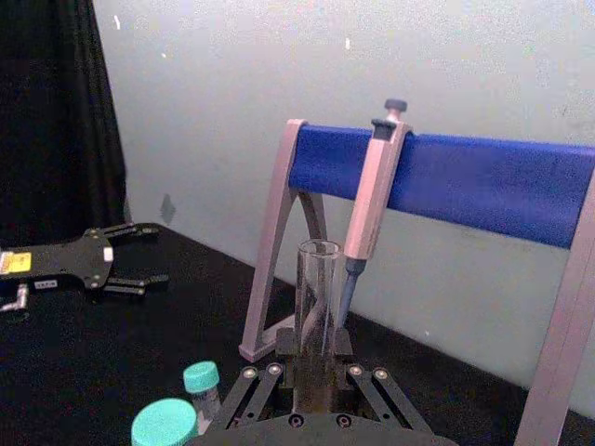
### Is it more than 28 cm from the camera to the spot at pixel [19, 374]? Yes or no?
yes

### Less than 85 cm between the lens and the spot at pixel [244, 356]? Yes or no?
yes

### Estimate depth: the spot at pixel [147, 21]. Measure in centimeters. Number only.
72.7

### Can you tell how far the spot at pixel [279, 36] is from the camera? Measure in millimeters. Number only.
518

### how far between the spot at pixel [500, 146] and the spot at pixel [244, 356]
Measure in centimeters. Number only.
34.5

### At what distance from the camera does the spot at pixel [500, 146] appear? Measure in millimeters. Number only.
266

